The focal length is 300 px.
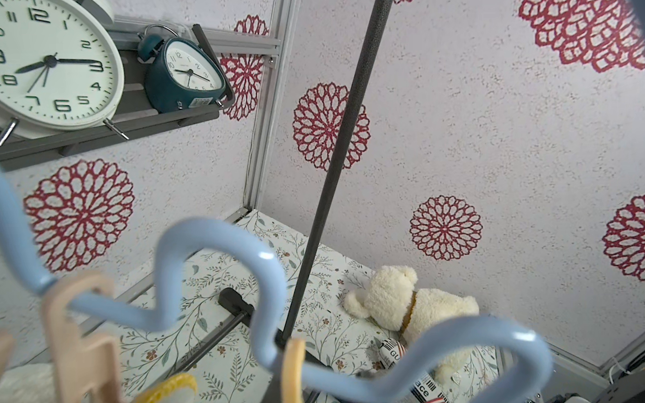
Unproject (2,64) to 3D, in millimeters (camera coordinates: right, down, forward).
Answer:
(-246, -99, 244)

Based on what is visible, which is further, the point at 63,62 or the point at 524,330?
the point at 63,62

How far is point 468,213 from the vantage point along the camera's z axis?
744mm

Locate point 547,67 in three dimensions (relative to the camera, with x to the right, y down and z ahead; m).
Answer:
(0.440, -0.245, 0.589)

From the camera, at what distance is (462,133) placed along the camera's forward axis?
2.254 ft

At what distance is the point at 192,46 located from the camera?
42.9cm

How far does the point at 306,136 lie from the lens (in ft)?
2.754

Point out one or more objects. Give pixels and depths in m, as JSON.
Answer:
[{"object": "orange clothespin", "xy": [293, 394], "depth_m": 0.068}]

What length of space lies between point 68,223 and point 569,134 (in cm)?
90.9

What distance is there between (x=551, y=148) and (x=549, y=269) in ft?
0.921

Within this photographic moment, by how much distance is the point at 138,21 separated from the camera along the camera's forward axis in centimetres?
41.3

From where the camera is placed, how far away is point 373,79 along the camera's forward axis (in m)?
0.724

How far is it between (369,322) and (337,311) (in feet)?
0.240

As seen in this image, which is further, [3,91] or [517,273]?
[517,273]

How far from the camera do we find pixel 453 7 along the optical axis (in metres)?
0.616

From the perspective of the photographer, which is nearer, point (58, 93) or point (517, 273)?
point (58, 93)

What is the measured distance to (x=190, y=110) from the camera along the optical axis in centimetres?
40.5

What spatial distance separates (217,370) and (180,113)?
36.8 cm
